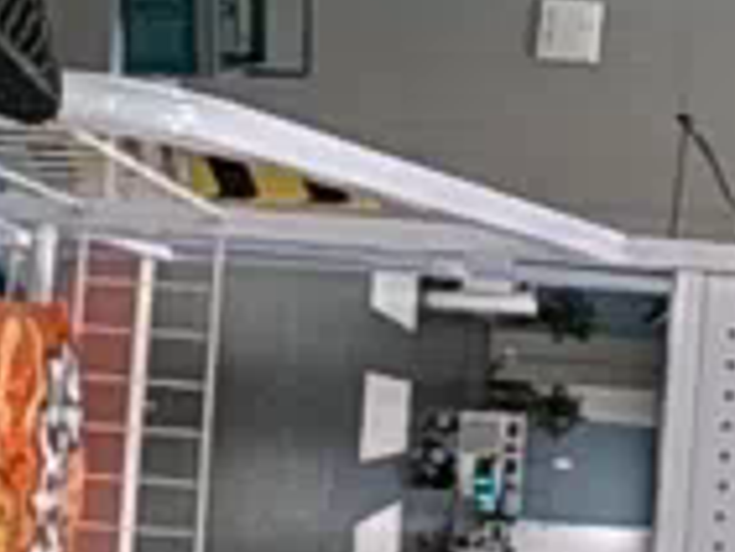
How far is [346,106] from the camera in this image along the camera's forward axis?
2.349 m

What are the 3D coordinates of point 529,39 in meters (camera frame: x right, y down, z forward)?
(0.328, -0.467, 2.285)

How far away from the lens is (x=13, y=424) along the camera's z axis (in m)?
0.483

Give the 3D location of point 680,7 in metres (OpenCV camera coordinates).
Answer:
(0.620, -0.527, 2.232)

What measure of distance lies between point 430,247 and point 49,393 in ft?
0.676

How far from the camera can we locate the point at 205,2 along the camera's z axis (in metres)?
1.811

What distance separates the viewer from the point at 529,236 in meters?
0.519

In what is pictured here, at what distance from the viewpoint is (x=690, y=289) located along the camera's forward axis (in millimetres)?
579

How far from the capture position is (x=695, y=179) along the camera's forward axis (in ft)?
7.208

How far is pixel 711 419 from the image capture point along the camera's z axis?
0.570 metres

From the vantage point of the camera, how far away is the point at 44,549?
0.536m

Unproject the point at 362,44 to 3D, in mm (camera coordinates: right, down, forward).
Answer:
(-1, -460, 2351)

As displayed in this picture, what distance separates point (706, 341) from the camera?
0.575 meters
